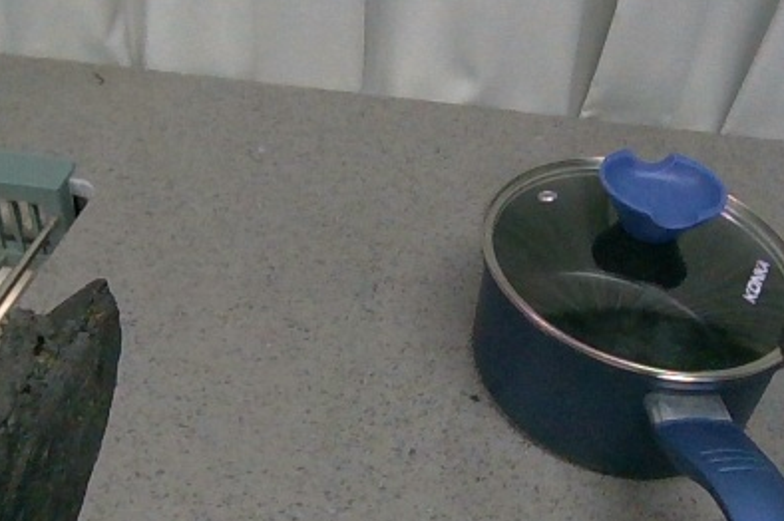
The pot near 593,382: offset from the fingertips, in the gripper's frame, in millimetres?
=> right by 92, down by 202 and forward by 187
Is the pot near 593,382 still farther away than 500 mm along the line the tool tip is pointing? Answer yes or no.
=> No
